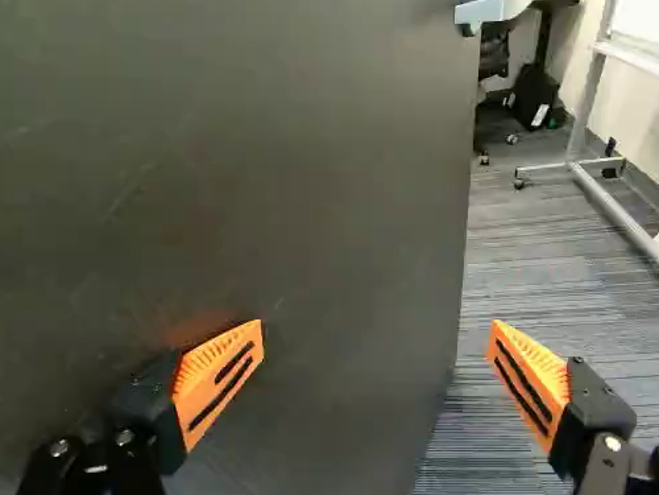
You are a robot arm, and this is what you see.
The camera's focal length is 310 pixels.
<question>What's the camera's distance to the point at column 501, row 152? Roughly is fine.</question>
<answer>approx. 201 centimeters</answer>
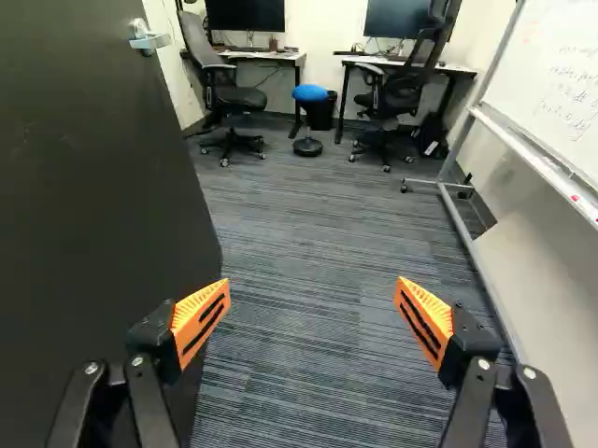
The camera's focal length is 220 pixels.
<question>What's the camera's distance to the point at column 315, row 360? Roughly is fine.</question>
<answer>approx. 93 centimeters</answer>
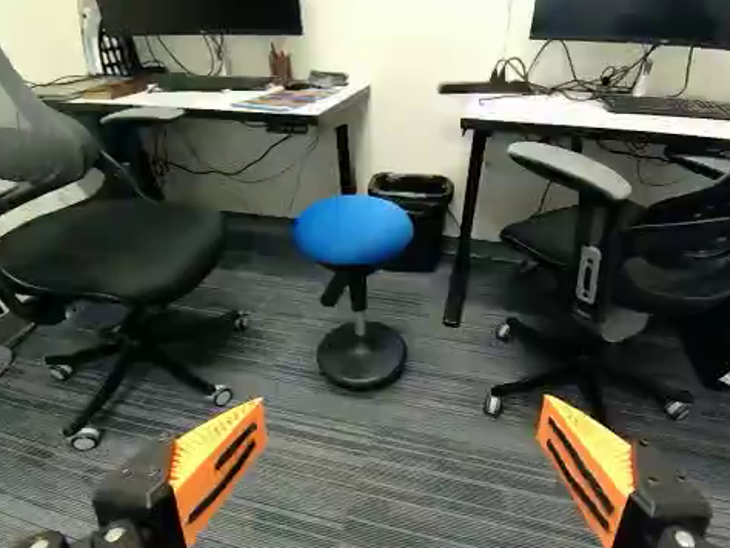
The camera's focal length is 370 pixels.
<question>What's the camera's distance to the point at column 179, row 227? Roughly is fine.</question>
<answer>approx. 107 centimeters</answer>
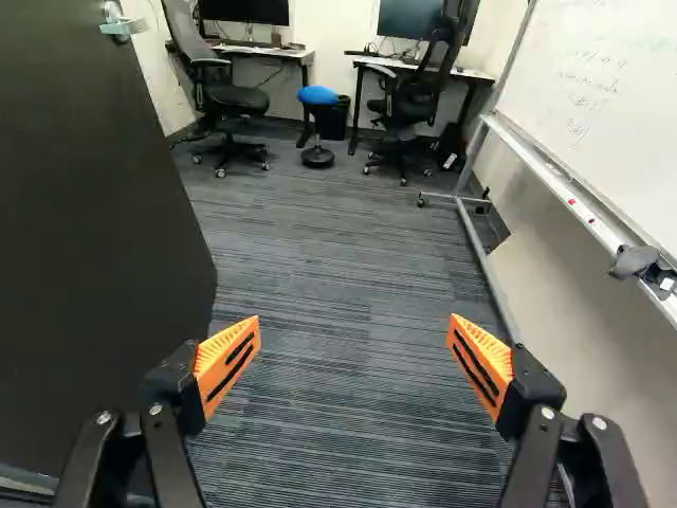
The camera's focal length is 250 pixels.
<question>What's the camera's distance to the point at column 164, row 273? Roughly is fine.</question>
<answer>approx. 70 centimeters</answer>
